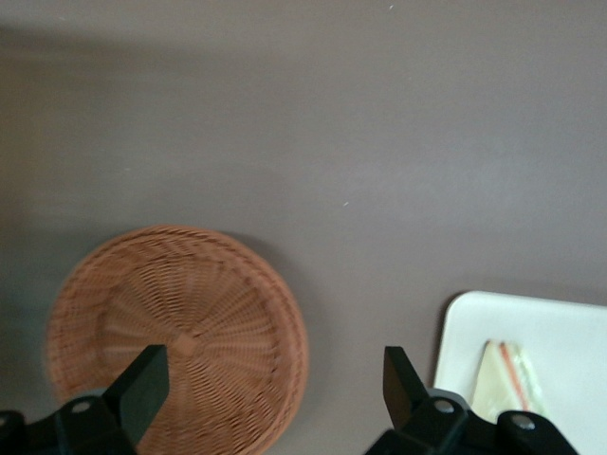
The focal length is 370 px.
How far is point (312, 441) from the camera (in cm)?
46.9
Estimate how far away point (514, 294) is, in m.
0.449
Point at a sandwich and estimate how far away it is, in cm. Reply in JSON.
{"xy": [506, 380], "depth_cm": 45.6}
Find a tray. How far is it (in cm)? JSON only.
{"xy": [559, 332], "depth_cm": 45.1}
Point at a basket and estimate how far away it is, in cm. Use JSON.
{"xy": [180, 322], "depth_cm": 44.2}
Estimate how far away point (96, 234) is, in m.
0.447
